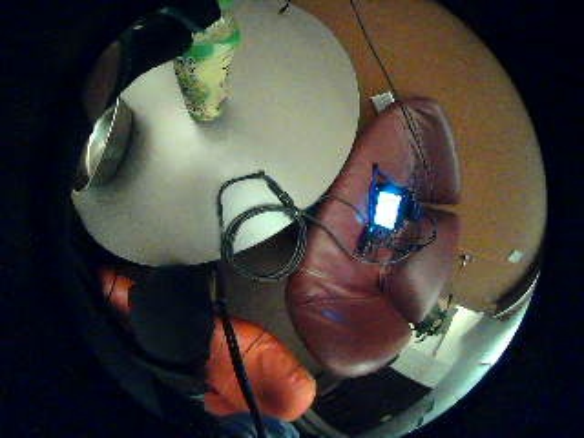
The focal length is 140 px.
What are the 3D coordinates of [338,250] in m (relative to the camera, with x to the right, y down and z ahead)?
(0.093, 0.088, 0.290)

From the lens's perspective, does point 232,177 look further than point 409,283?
No

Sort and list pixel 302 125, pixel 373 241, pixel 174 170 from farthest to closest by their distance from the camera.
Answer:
pixel 373 241
pixel 302 125
pixel 174 170

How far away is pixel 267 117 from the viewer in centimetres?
22.5

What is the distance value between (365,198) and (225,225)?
32.9cm

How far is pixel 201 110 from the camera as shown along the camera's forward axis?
12.8 cm

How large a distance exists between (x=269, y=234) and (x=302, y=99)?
0.294m

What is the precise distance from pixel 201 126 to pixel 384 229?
498 millimetres

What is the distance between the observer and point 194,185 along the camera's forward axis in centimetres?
18.6

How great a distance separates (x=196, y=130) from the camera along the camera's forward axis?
0.566 feet

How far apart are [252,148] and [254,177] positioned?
0.183ft

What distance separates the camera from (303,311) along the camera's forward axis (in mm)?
221

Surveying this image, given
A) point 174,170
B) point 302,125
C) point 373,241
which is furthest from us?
point 373,241

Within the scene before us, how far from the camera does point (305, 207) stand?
285 millimetres

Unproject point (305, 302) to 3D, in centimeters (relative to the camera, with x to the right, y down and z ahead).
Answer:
(1.8, 17.3, 23.1)

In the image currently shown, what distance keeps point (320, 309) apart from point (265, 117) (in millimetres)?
376

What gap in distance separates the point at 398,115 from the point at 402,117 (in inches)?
0.75

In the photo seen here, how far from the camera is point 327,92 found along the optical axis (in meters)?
0.267

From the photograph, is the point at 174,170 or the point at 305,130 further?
the point at 305,130

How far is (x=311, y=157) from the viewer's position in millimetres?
276

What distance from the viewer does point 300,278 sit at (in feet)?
0.850

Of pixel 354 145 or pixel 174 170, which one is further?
pixel 354 145

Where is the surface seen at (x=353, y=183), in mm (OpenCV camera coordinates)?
(137, -67, 315)
